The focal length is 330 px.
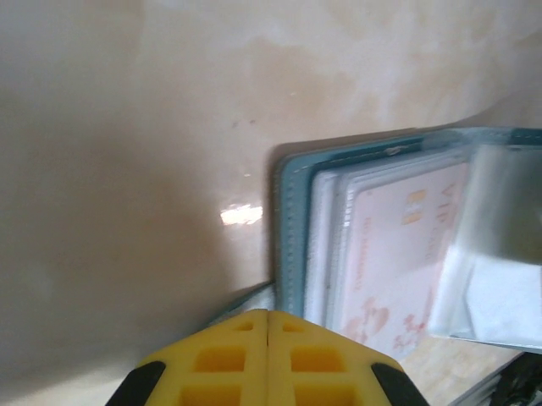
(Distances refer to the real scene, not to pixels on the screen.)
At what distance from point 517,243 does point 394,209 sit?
2.79 inches

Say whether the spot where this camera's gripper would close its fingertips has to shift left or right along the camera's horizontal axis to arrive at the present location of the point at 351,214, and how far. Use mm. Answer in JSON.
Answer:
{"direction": "right", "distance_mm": 24}

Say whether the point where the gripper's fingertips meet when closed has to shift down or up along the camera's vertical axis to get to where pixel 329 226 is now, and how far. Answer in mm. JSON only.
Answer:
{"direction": "up", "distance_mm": 28}

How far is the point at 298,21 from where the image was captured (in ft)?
0.258

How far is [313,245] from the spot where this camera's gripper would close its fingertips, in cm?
2.7

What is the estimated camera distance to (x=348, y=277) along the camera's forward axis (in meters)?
0.106

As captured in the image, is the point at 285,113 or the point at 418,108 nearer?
the point at 285,113

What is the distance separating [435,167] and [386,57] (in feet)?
0.128

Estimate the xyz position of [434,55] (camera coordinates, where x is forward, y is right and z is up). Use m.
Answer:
(0.105, 0.054, 0.048)

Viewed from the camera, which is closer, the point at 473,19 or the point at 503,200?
the point at 473,19

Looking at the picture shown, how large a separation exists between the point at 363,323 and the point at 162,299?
7.4 centimetres

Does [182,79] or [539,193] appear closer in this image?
[182,79]

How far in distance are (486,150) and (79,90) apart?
0.134m

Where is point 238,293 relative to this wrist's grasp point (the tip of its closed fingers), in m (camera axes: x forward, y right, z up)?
(0.007, -0.009, 0.008)

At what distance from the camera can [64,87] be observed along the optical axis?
61 mm

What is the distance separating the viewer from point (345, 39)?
0.284 ft

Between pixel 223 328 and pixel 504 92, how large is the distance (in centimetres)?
14.0

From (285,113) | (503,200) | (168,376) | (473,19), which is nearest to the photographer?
(168,376)

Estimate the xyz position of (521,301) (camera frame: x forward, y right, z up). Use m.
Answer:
(0.145, 0.112, -0.042)

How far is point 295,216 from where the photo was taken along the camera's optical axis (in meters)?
0.094

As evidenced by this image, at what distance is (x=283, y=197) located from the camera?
0.296 ft

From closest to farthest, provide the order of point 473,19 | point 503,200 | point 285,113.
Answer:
point 285,113 < point 473,19 < point 503,200

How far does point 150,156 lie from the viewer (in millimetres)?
73

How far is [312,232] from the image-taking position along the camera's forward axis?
0.096 meters

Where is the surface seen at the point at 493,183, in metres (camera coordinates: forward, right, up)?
(0.129, 0.089, 0.009)

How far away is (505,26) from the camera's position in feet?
0.384
